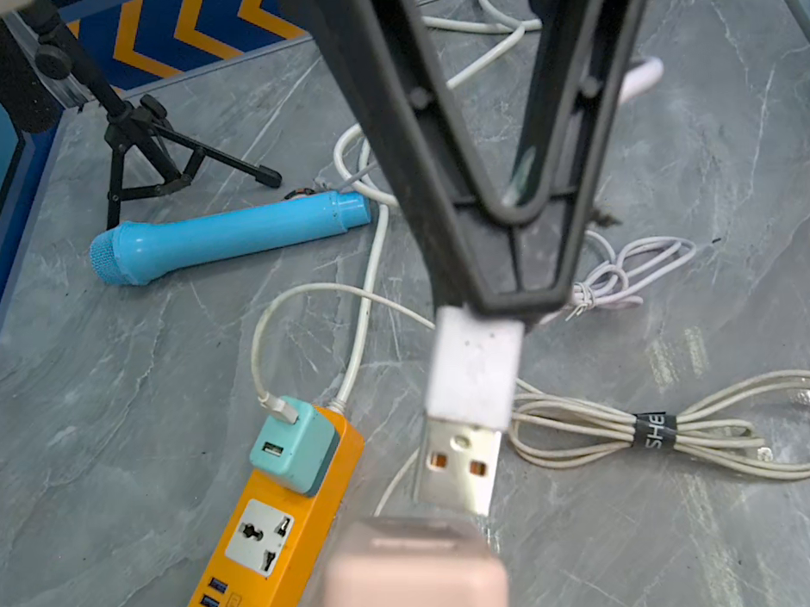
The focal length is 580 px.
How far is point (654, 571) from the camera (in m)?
0.307
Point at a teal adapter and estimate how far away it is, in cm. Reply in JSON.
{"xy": [295, 445], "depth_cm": 30.6}
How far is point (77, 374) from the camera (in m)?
0.472
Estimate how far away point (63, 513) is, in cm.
42.0
